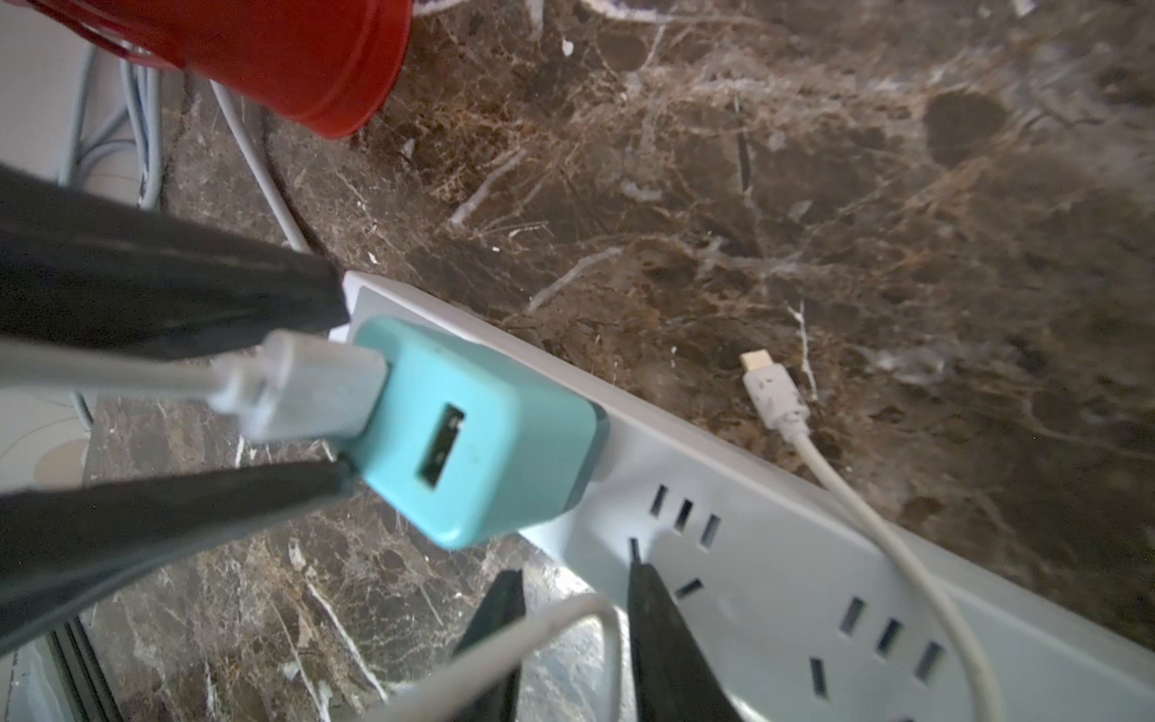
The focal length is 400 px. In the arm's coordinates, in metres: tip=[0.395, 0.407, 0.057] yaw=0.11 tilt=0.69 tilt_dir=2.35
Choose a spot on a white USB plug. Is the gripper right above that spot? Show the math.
White USB plug: at (312, 387)
Going straight down, the gripper lands at: (596, 572)
Error right in the picture ~ -0.018 m
Error up in the picture ~ 0.044 m
Picture right, in the arm's axes = (cos(yaw), sin(yaw)) = (cos(0.11), sin(0.11)) = (0.994, 0.110)
Picture up, in the arm's axes = (-sin(yaw), cos(yaw)) = (-0.110, 0.994)
Move = error right * picture right + error up * picture up = -0.018 * (0.994, 0.110) + 0.044 * (-0.110, 0.994) = (-0.023, 0.042) m
Target = tip + move = (0.395, 0.407) + (-0.023, 0.042) = (0.372, 0.449) m
Distance to move = sqrt((-0.023)**2 + 0.042**2) = 0.048 m
Lined up (within 0.02 m)? 0.048 >= 0.02, so no
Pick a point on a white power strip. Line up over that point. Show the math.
White power strip: at (781, 562)
Going straight down, the gripper lands at: (596, 572)
Error right in the picture ~ 0.042 m
Error up in the picture ~ 0.010 m
Picture right, in the arm's axes = (cos(yaw), sin(yaw)) = (cos(0.11), sin(0.11)) = (0.994, 0.110)
Picture up, in the arm's axes = (-sin(yaw), cos(yaw)) = (-0.110, 0.994)
Move = error right * picture right + error up * picture up = 0.042 * (0.994, 0.110) + 0.010 * (-0.110, 0.994) = (0.041, 0.015) m
Target = tip + move = (0.395, 0.407) + (0.041, 0.015) = (0.436, 0.422) m
Distance to move = sqrt(0.041**2 + 0.015**2) = 0.044 m
Already lined up (within 0.02 m)? 0.044 >= 0.02, so no
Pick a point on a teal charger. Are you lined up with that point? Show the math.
Teal charger: at (512, 437)
Going straight down, the gripper lands at: (596, 572)
Error right in the picture ~ 0.004 m
Error up in the picture ~ 0.037 m
Picture right, in the arm's axes = (cos(yaw), sin(yaw)) = (cos(0.11), sin(0.11)) = (0.994, 0.110)
Picture up, in the arm's axes = (-sin(yaw), cos(yaw)) = (-0.110, 0.994)
Move = error right * picture right + error up * picture up = 0.004 * (0.994, 0.110) + 0.037 * (-0.110, 0.994) = (0.000, 0.037) m
Target = tip + move = (0.395, 0.407) + (0.000, 0.037) = (0.395, 0.444) m
Distance to move = sqrt(0.000**2 + 0.037**2) = 0.037 m
Lined up (within 0.02 m)? 0.037 >= 0.02, so no
